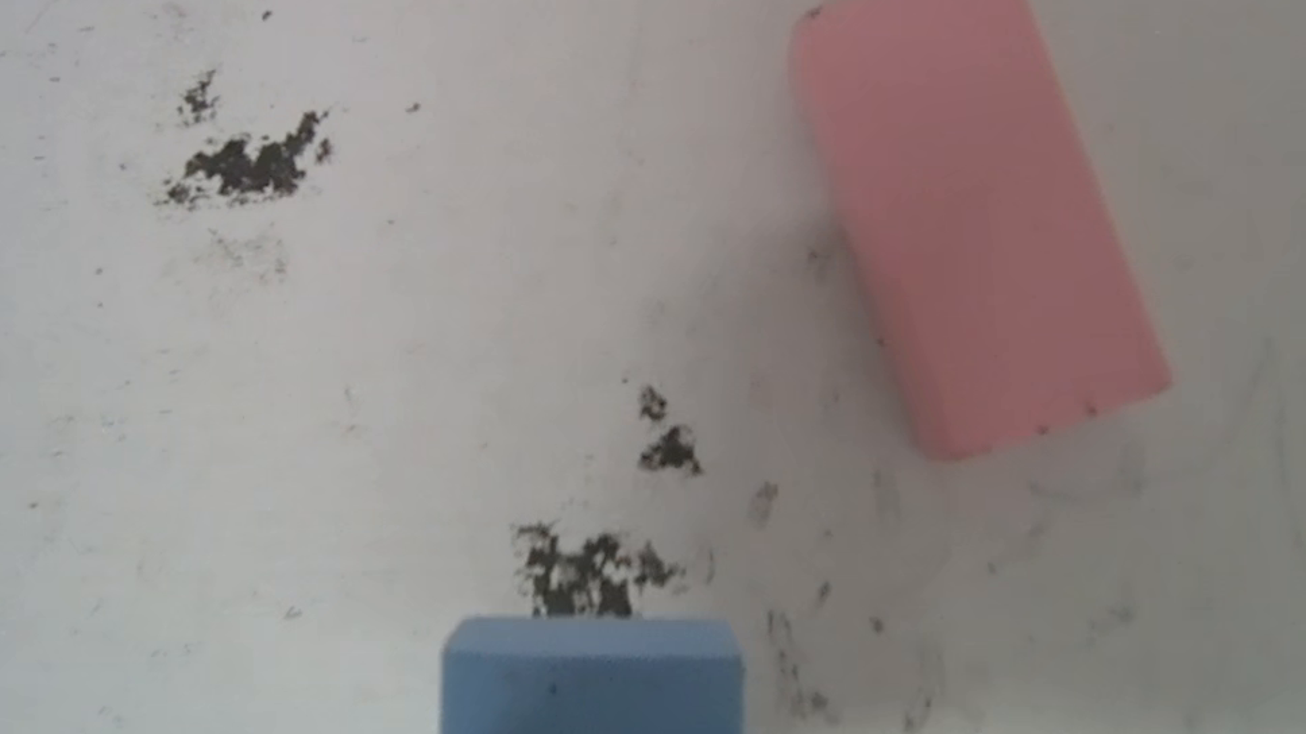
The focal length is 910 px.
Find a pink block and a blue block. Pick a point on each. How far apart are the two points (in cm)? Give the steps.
Pink block: pixel (972, 211), depth: about 12.0 cm
Blue block: pixel (594, 711), depth: about 8.5 cm
Difference across the image: about 7.0 cm
Depth difference = 12.0 - 8.5 = 3.5 cm
Distance = sqrt(difference across the image^2 + depth difference^2) = sqrt(7.0^2 + 3.5^2) = 7.8 cm
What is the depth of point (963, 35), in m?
0.12
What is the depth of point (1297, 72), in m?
0.13
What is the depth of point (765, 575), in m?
0.13
